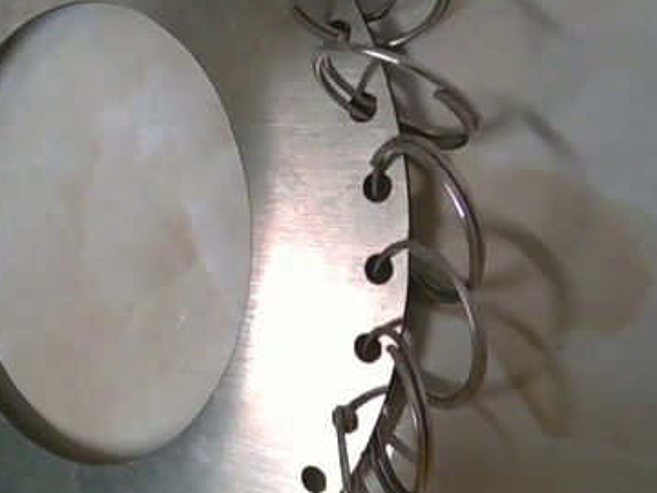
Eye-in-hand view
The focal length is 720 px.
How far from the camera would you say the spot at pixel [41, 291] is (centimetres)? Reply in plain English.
Roughly 14.7 centimetres.

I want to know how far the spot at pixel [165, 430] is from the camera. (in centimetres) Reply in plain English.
Around 13.0 centimetres.

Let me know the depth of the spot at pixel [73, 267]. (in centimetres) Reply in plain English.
The camera is 14.1 centimetres from the spot at pixel [73, 267].

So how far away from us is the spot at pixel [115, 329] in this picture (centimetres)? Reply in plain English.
The camera is 13.5 centimetres from the spot at pixel [115, 329].

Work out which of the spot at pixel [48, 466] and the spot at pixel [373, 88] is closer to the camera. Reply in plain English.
The spot at pixel [373, 88], I think.

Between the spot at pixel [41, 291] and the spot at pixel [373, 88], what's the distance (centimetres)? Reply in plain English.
I'd say 8.5 centimetres.

